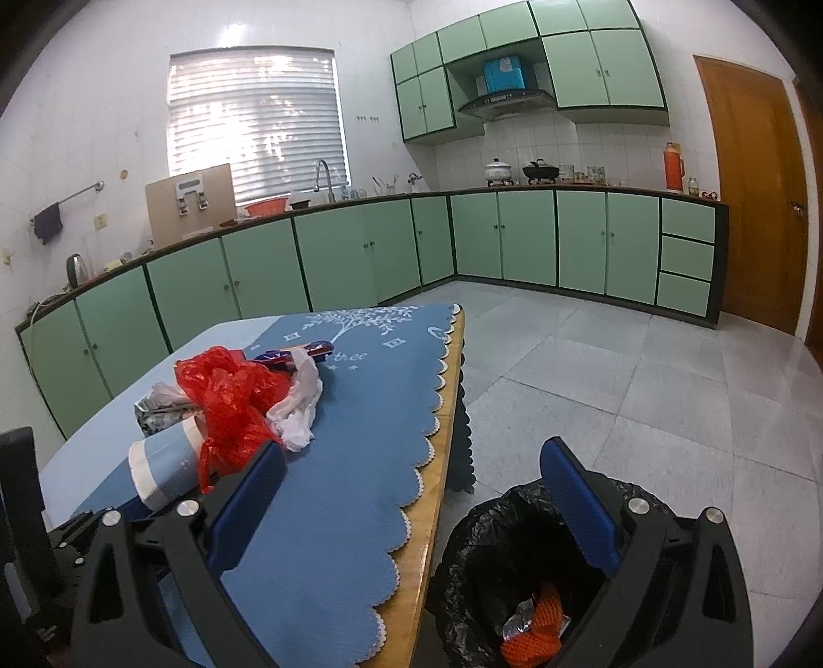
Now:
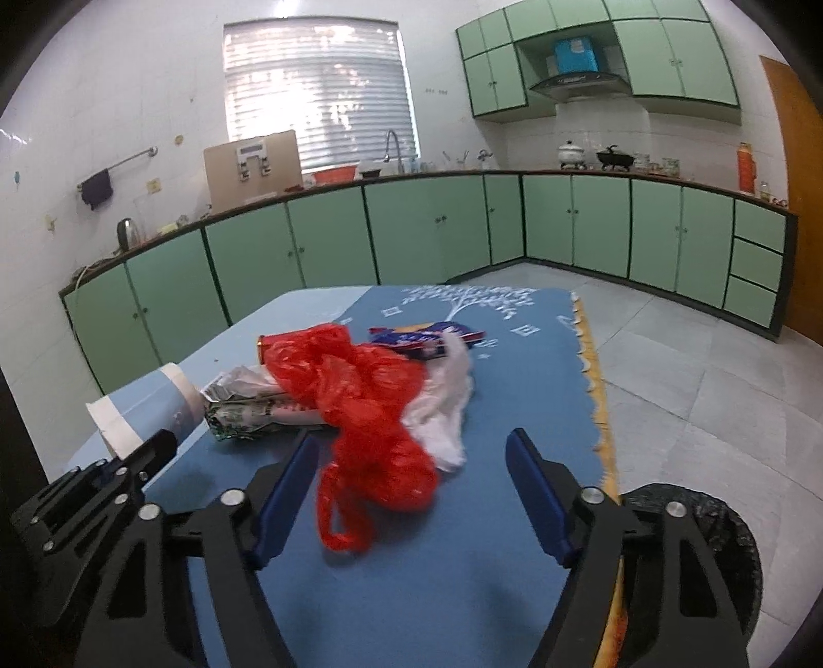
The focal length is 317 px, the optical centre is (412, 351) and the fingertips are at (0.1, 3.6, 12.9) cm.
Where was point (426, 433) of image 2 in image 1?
[285, 425]
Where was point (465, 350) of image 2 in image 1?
[309, 360]
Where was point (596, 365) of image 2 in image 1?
[457, 367]
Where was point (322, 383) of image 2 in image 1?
[209, 389]
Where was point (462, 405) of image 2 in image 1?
[313, 403]
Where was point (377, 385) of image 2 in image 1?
[248, 390]
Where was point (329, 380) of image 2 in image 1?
[212, 386]
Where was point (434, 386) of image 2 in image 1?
[295, 390]
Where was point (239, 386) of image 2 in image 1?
[160, 398]
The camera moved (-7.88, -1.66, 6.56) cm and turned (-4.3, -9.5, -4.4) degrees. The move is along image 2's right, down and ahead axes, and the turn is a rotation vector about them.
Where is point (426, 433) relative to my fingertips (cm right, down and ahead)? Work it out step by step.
Match in image 1: (285, 425)
Lens distortion: too large to triangulate
Estimated depth ≈ 20.2 cm
Right of the camera ≈ 0.9 cm
Down from the camera ≈ 5.4 cm
From the fingertips = (right, down, depth) - fingertips = (0.9, 5.4, 20.2) - (0.1, 3.6, 12.9) = (0.8, 1.8, 7.3) cm
Between the fingers? no
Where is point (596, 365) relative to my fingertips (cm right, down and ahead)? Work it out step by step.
Match in image 1: (457, 367)
Lens distortion: too large to triangulate
Estimated depth ≈ 28.8 cm
Right of the camera ≈ 19.1 cm
Down from the camera ≈ 1.4 cm
From the fingertips = (right, down, depth) - fingertips = (19.1, 1.4, 28.8) - (0.1, 3.6, 12.9) = (19.0, -2.2, 15.9) cm
Between the fingers? no
